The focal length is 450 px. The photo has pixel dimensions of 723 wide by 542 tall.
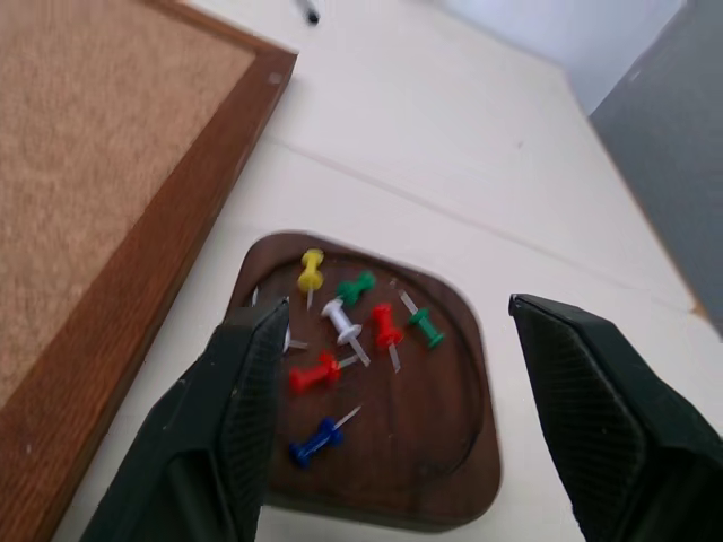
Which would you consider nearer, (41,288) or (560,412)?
(560,412)

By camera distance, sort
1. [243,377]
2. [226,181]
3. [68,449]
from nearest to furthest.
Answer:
[243,377] → [68,449] → [226,181]

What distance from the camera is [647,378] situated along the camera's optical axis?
2.59 inches

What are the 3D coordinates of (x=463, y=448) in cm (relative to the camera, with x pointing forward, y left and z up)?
(14.8, -3.6, -5.9)

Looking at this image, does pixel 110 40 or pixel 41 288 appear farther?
pixel 110 40

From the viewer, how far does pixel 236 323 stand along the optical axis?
0.270 ft

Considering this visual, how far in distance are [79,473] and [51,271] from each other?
54mm

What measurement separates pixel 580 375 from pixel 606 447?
0.011 m

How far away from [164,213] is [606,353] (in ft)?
0.430

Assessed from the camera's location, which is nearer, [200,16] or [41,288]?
[41,288]

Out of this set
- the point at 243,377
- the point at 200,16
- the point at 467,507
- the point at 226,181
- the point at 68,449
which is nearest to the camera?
the point at 243,377

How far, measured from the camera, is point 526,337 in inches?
3.70

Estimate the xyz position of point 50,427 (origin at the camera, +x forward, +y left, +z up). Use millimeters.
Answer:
(95, 66, -33)

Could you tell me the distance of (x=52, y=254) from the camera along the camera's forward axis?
0.123 meters

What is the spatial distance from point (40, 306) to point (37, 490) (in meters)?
0.047

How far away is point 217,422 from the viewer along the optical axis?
60 mm

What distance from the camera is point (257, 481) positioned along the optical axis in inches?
2.90

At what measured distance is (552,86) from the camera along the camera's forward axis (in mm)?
536

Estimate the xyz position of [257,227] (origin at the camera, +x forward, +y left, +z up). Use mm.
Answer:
(184, 41, 19)

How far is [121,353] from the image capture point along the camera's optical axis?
110 mm

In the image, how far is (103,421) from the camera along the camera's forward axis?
0.103 meters

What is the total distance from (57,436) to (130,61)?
168mm

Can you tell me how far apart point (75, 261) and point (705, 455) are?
0.471ft
